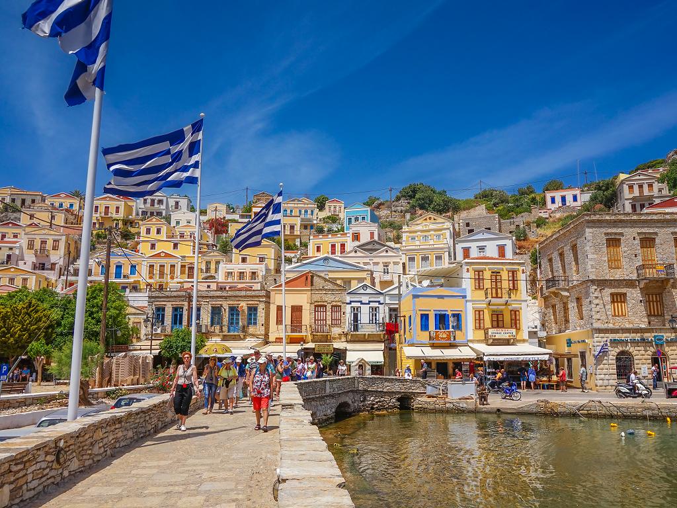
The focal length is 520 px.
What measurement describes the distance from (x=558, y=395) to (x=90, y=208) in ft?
96.2

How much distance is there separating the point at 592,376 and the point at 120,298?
123ft

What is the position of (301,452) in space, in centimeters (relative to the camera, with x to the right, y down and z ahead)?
(-51, 269, 703)

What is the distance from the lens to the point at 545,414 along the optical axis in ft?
93.1

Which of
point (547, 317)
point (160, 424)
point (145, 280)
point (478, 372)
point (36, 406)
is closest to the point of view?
point (160, 424)

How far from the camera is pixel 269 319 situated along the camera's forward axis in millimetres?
45469

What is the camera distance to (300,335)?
143ft

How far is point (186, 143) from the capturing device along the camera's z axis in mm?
17109

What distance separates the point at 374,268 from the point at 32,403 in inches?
1785

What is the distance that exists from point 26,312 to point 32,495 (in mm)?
39759

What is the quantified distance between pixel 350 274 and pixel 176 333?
1884 cm

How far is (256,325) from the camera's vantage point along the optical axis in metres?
44.8

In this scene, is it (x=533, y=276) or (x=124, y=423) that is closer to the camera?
(x=124, y=423)

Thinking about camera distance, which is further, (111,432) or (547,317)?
(547,317)

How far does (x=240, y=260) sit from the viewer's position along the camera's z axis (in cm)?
6969

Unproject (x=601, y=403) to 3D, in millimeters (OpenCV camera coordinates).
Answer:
(14203, 8057, 27953)

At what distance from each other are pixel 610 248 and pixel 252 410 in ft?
92.7

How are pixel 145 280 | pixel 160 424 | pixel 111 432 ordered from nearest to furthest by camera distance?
pixel 111 432 < pixel 160 424 < pixel 145 280

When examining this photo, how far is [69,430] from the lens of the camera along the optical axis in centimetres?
815

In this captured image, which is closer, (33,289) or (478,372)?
(478,372)

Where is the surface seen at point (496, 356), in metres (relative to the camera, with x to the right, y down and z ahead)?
(11.05, 7.17, 36.09)

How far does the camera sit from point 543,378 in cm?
3747

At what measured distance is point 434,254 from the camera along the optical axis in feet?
211
